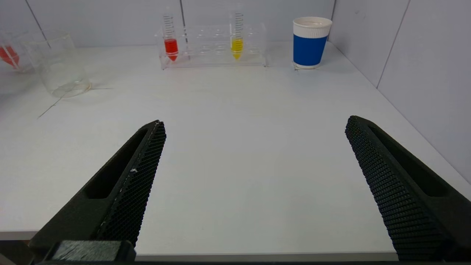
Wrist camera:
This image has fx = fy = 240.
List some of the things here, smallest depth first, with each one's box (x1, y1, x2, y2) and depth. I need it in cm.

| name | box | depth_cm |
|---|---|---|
| clear beaker | [24, 30, 91, 98] | 40.9 |
| blue paper cup | [293, 17, 332, 69] | 46.4 |
| test tube | [230, 8, 244, 60] | 49.3 |
| test tube | [163, 13, 178, 61] | 52.5 |
| clear test tube rack | [156, 23, 266, 70] | 63.7 |

